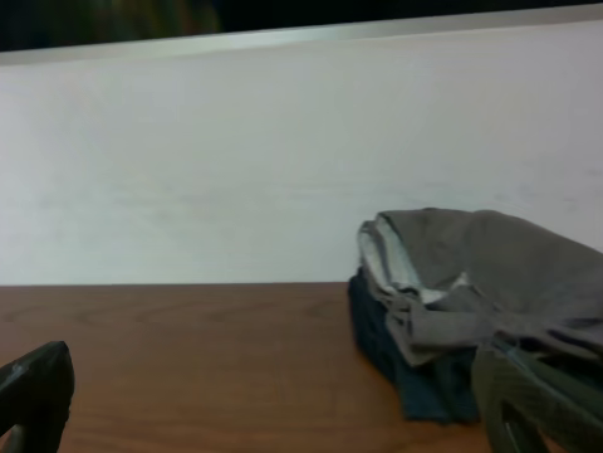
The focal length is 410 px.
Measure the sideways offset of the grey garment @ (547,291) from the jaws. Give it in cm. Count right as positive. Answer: 28.1
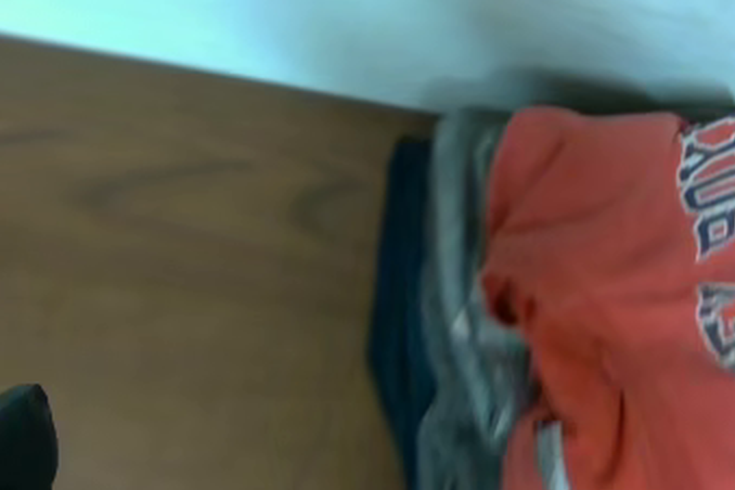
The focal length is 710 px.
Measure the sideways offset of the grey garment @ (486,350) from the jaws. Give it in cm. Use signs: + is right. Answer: 4.7
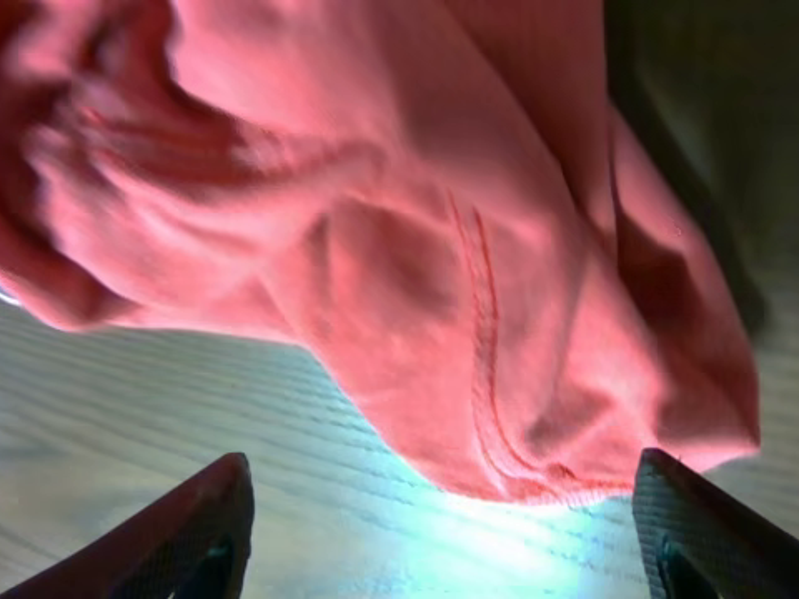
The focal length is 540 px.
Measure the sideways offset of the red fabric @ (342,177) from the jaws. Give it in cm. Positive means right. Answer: -1.8
